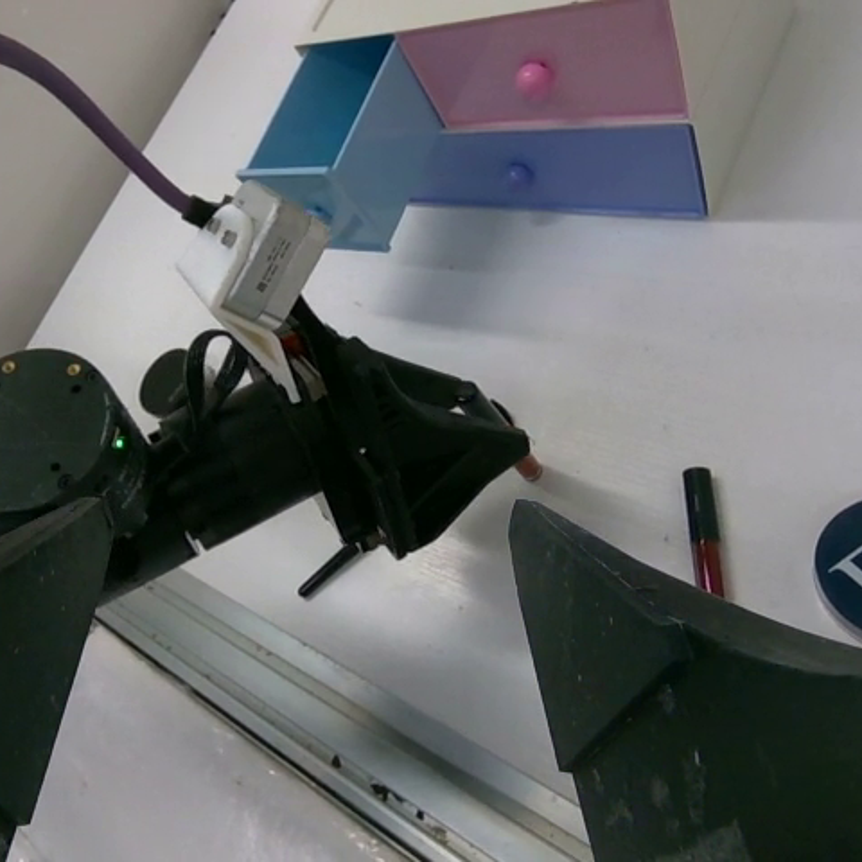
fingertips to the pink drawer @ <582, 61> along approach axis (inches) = 11.4
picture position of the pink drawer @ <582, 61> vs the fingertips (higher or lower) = higher
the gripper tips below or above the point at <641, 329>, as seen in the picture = below
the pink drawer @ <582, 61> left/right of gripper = right
